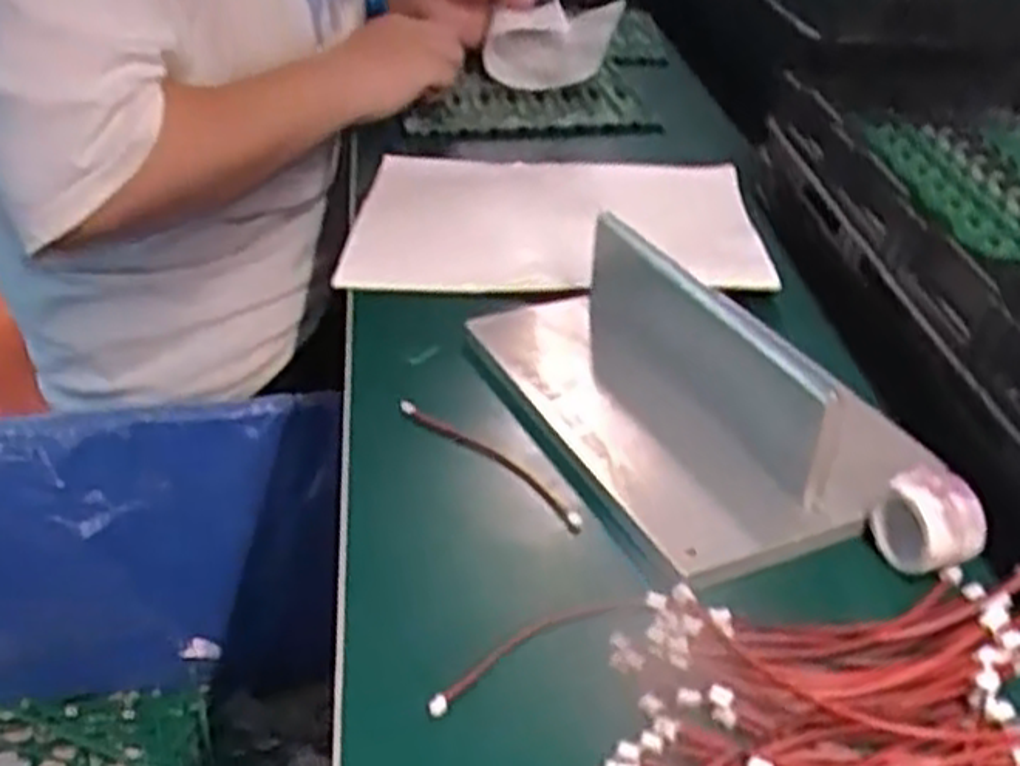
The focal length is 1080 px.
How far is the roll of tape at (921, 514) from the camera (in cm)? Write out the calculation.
Endpoints: (868, 521), (986, 521)
Physical size: about 4.4 cm
Apparent size = 986 - 868 = 118 px
Depth = focal length * physical size / apparent size = 1080 * 4.4 / 118 = 40.3 cm
